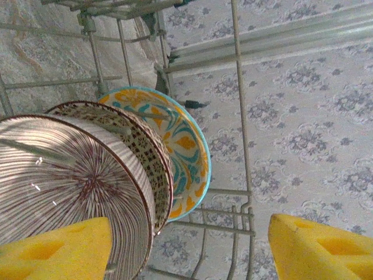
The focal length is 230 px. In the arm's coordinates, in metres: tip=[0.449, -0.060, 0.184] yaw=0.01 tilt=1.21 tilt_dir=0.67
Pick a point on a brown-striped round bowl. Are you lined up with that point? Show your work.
Brown-striped round bowl: at (64, 187)
Where the gripper would land if lowered straight down: (17, 212)
Gap right in the image ≈ 0.023 m
Gap up in the image ≈ 0.015 m
Image right, in the arm's axes = (cos(yaw), sin(yaw)) = (cos(0.01), sin(0.01)) = (1.000, 0.010)
Image up, in the arm's axes = (-sin(yaw), cos(yaw)) = (-0.010, 1.000)
Move = gap right · image right + gap up · image up = 0.023 · (1.000, 0.010) + 0.015 · (-0.010, 1.000) = (0.023, 0.015) m
Goal = tip + move = (0.449, -0.060) + (0.023, 0.015) = (0.472, -0.045) m
Distance to move = √(0.023² + 0.015²) = 0.027 m
Lined up (within 0.02 m)? 0.027 ≥ 0.02, so no
